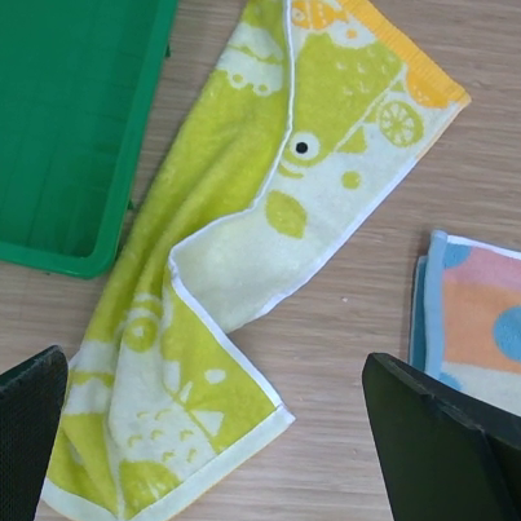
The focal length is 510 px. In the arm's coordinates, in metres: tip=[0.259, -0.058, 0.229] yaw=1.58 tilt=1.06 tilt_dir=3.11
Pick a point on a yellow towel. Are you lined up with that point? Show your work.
Yellow towel: at (321, 106)
Where the gripper would land if lowered vertically: (205, 381)
Offset right in the picture ≈ 0.090 m
Offset up in the picture ≈ 0.210 m
Picture right, in the arm's axes = (cos(yaw), sin(yaw)) = (cos(1.58), sin(1.58)) = (-0.009, 1.000)
Picture up, in the arm's axes = (-sin(yaw), cos(yaw)) = (-1.000, -0.009)
Move = offset right × picture right + offset up × picture up = 0.090 × (-0.009, 1.000) + 0.210 × (-1.000, -0.009) = (-0.211, 0.088) m
Goal = tip + move = (0.259, -0.058) + (-0.211, 0.088) = (0.048, 0.030) m
Length of the move = √((-0.211)² + 0.088²) = 0.229 m
Lined up (within 0.02 m)? 0.229 ≥ 0.02, so no
